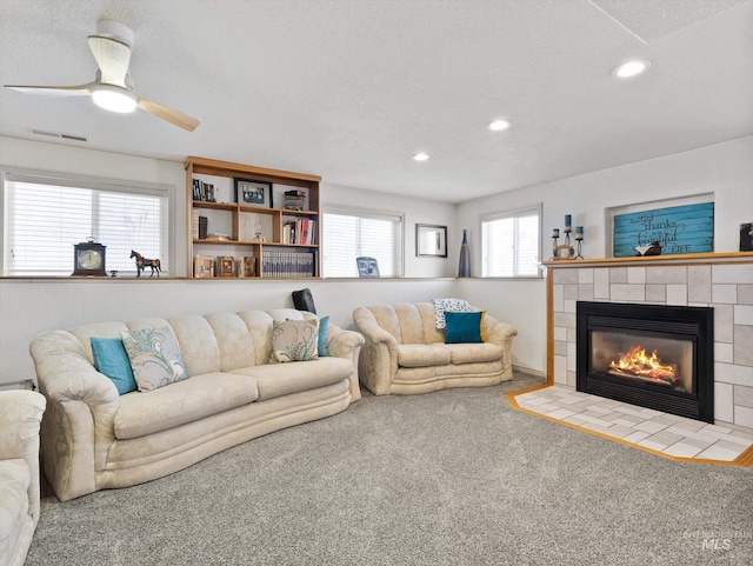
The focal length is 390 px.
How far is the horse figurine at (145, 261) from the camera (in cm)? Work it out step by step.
Edge pixels: (130, 258), (158, 258)
Physical size ~ 25.7 cm
Size in pixels = 158 - 130 = 28 px
Distance = focal length * physical size / size in pixels = 390 * 25.7 / 28 = 358.0 cm
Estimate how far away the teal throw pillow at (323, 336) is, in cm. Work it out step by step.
Edge pixels: (323, 316), (322, 357)
Physical size ~ 38.3 cm
Size in pixels = sqrt((323 - 322)**2 + (357 - 316)**2) = 41 px
Distance = focal length * physical size / size in pixels = 390 * 38.3 / 41 = 364.3 cm
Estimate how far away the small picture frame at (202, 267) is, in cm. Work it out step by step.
Edge pixels: (203, 255), (203, 278)
Physical size ~ 23.9 cm
Size in pixels = 278 - 255 = 23 px
Distance = focal length * physical size / size in pixels = 390 * 23.9 / 23 = 405.3 cm
